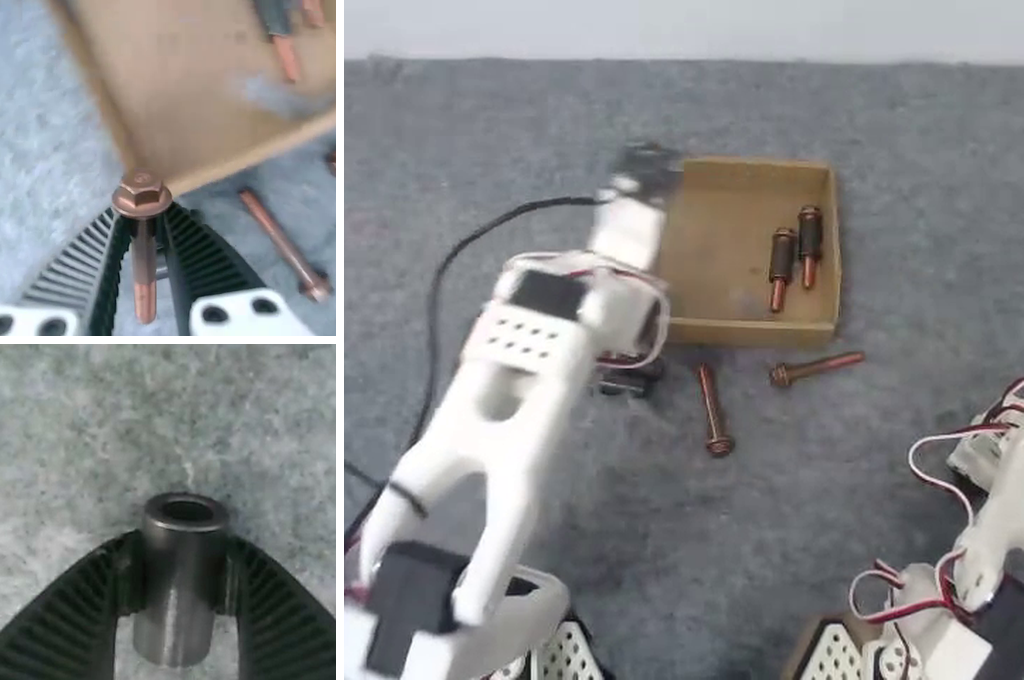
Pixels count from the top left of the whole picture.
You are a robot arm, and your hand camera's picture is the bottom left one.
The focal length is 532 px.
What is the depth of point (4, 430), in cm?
11.9
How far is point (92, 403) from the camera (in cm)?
11.6
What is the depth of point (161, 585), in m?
0.112
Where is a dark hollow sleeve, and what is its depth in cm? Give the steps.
Pixel: (180, 598)
Opposite edges: (177, 667), (191, 493)
Size in the image = sqrt((191 - 177)**2 + (667 - 493)**2) = 175 px
True size ~ 3.9 cm
Depth = focal length * true size / size in the image = 532 * 3.9 / 175 = 11.9 cm
